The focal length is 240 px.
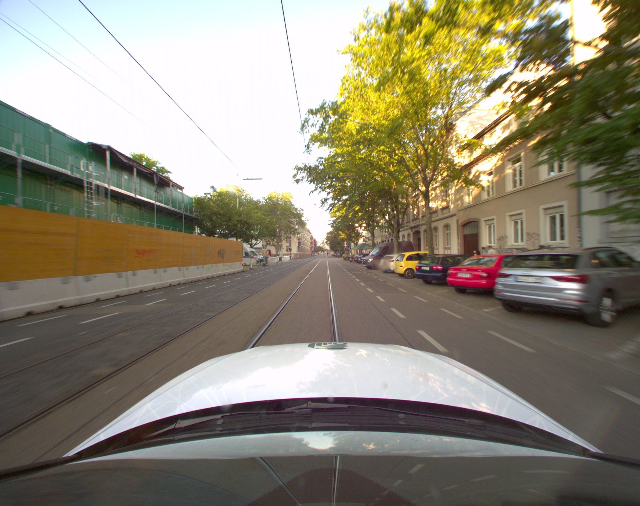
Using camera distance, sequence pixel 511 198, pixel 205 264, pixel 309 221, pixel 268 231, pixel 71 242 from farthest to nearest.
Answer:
pixel 309 221, pixel 268 231, pixel 205 264, pixel 511 198, pixel 71 242

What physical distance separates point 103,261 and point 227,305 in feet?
19.3

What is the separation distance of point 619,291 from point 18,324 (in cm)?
1398

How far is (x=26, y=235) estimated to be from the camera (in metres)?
6.82

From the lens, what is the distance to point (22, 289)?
6.74 meters

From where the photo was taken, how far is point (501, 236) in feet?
47.7

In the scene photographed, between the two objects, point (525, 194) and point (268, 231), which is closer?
point (525, 194)

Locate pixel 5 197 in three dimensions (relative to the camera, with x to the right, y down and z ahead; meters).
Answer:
(-14.87, -2.48, 11.17)

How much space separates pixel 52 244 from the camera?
7.48 metres

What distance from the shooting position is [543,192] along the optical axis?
462 inches

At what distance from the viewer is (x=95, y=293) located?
8.82 meters

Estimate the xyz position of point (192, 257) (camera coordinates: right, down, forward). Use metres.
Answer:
(-8.49, 0.39, 15.39)

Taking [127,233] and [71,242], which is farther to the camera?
[127,233]

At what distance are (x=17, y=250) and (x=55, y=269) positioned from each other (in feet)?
3.74

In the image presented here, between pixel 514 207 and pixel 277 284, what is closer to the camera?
pixel 277 284

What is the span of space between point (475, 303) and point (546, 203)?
27.6ft

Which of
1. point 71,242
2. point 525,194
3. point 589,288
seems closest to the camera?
point 589,288

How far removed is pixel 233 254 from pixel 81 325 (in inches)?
662

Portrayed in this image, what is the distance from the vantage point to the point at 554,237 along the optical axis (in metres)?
11.7

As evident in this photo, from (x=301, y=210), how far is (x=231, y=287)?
67315 millimetres

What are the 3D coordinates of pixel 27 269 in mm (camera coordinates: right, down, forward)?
(-8554, 505, 6895)

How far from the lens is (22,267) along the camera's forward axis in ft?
22.2

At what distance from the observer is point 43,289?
7232 mm
